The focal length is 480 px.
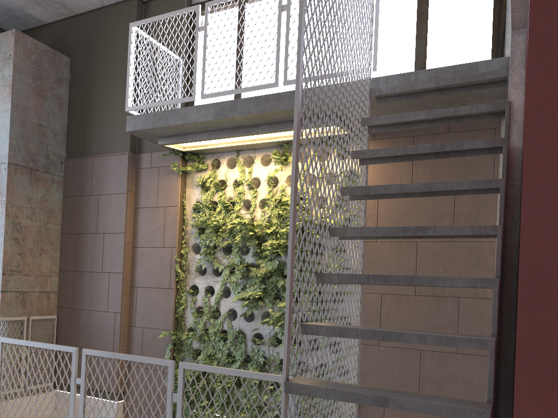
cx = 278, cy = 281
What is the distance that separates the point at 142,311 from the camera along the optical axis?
5979mm

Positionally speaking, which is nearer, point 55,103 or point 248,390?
point 248,390

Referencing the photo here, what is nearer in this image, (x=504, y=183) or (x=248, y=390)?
(x=504, y=183)

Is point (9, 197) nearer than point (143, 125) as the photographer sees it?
No

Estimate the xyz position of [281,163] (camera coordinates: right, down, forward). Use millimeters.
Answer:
(34, -1322, 5351)

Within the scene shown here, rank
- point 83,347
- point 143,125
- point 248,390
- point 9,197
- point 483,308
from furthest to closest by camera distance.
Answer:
1. point 83,347
2. point 9,197
3. point 248,390
4. point 143,125
5. point 483,308

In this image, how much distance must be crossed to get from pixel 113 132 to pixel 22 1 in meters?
2.16

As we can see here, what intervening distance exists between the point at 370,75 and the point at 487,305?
2171 mm

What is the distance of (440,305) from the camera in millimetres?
4351

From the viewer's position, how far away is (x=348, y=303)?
135 inches

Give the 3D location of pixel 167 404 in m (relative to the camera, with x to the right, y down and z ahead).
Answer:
(-0.73, 0.82, 3.15)

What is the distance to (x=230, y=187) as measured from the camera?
5.61 metres

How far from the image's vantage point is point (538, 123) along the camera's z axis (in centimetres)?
133

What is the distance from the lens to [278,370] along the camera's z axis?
5260mm

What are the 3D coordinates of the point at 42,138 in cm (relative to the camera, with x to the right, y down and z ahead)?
(-307, -185, 621)

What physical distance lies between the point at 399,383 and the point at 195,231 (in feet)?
9.74

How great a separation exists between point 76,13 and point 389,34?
4.38 meters

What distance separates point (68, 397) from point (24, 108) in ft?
13.7

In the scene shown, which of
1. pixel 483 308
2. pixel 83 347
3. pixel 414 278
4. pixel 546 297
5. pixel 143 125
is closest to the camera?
pixel 546 297

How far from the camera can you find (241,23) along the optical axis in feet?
18.4

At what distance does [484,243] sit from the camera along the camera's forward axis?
165 inches

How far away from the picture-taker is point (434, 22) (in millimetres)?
4658

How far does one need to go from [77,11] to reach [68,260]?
11.1 feet
